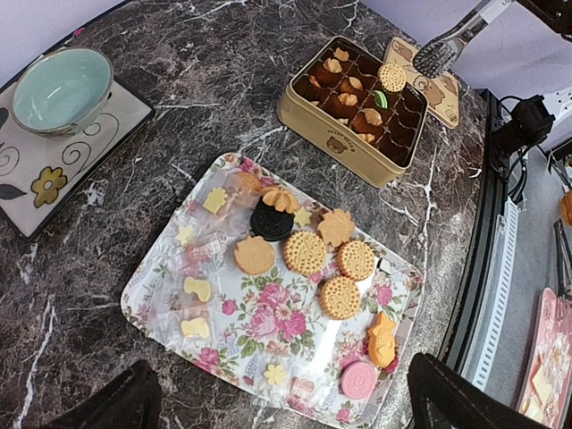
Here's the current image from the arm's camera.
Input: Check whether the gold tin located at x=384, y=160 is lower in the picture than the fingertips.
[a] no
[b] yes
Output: a
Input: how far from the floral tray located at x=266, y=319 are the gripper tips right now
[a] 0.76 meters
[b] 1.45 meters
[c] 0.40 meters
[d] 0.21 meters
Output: d
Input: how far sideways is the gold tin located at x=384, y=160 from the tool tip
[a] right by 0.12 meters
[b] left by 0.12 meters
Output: a
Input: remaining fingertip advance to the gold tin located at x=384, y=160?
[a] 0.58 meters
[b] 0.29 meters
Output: b
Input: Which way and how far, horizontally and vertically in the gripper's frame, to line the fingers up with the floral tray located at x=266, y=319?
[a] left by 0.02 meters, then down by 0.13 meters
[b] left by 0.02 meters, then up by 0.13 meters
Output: a
